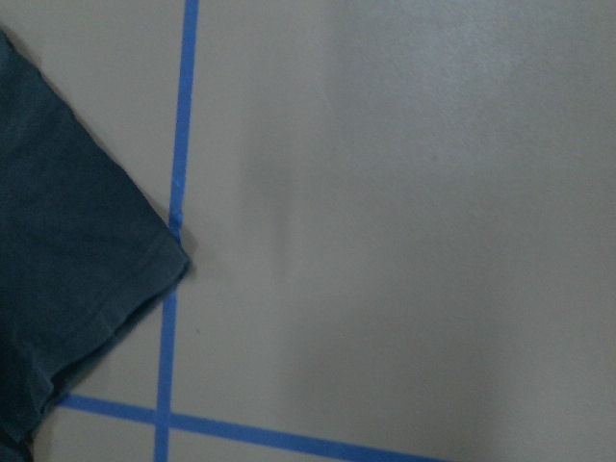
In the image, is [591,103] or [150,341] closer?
[591,103]

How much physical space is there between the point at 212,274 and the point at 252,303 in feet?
0.10

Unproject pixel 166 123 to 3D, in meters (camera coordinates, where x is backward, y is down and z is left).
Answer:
(-0.285, -0.068, 0.091)

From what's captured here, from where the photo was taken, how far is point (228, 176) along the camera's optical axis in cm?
27.3

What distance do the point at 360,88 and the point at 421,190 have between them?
68mm

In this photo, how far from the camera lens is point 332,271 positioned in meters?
0.26

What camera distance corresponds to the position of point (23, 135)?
0.31 m

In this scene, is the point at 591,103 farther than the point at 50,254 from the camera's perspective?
No

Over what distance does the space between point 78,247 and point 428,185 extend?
22.8cm

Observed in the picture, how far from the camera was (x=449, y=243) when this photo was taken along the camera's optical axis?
0.787 ft

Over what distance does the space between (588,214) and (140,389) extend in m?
0.28

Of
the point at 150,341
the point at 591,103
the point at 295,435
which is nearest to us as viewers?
the point at 591,103

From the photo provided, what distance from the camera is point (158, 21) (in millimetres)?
289

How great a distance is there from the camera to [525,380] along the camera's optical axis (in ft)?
0.75

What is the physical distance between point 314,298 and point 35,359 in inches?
7.84

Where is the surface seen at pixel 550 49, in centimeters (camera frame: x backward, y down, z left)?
(-23.1, -9.4, -12.5)

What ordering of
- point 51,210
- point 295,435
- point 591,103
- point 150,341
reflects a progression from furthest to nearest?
point 51,210, point 150,341, point 295,435, point 591,103

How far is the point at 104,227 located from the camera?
291 millimetres

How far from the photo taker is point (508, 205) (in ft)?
0.77

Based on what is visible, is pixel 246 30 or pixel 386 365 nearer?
pixel 386 365

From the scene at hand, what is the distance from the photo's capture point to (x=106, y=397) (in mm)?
289

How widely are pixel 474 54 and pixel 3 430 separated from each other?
385 mm

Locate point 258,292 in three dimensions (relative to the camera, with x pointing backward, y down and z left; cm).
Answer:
(-26.5, 3.7, 3.0)
